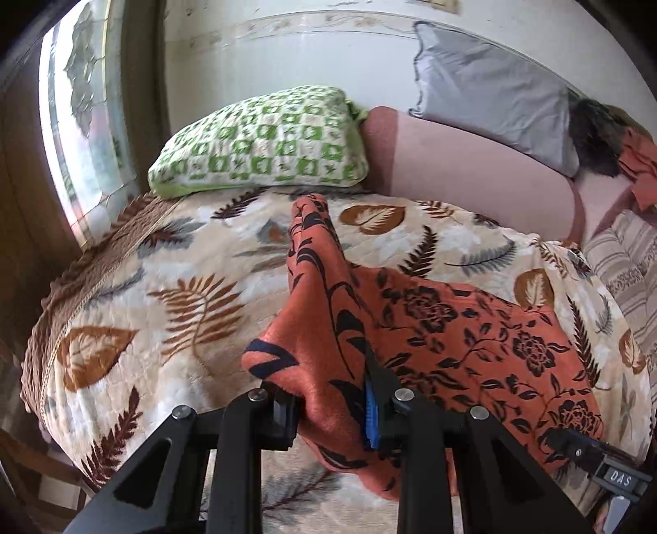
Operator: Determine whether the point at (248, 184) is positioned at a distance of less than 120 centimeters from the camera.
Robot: Yes
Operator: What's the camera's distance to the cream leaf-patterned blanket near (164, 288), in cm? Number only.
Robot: 31.0
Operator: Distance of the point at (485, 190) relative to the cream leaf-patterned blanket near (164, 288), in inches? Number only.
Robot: 28.9
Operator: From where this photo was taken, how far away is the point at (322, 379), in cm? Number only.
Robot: 8.8
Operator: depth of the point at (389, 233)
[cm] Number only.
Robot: 44.9
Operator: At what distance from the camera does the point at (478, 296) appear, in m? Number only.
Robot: 0.312
